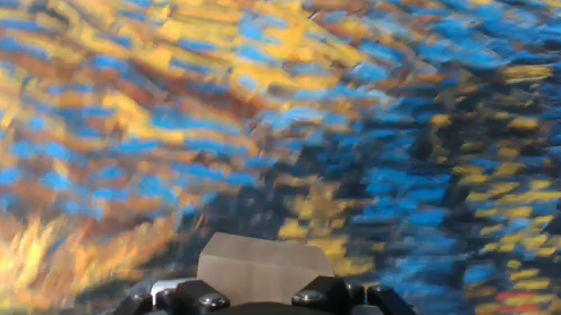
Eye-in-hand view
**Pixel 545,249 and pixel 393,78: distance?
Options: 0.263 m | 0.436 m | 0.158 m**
0.158 m

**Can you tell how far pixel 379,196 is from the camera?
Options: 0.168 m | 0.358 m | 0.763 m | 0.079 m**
0.358 m

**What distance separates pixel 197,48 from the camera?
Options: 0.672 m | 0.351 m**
0.351 m

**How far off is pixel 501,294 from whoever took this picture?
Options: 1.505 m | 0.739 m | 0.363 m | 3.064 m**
0.363 m

